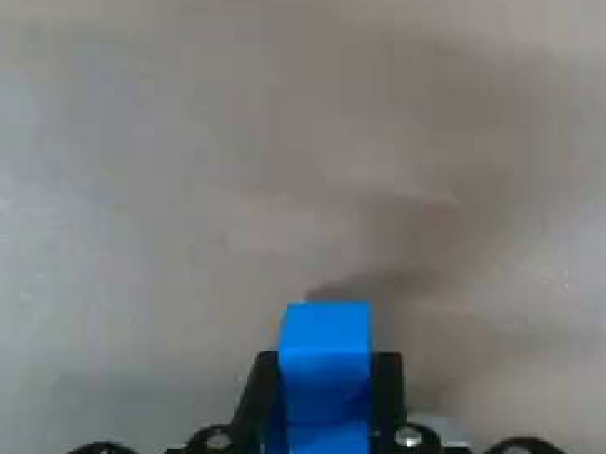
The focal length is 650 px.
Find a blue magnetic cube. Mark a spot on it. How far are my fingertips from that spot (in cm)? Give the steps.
Where the fingertips would meet: pixel (334, 379), depth ≈ 15.6 cm
Blue magnetic cube: pixel (324, 346), depth ≈ 13.5 cm
Ahead = object depth - fingertip depth = 13.5 - 15.6 = -2.1 cm
Right of the fingertips ≈ -0.1 cm
Down from the fingertips ≈ -1.4 cm
Straight-line distance = √(ahead² + right² + down²) = √((-2.1)² + (-0.1)² + (-1.4)²) = 2.5 cm
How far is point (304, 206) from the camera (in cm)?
15.2
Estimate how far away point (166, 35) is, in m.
0.146
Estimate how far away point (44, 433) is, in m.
0.179
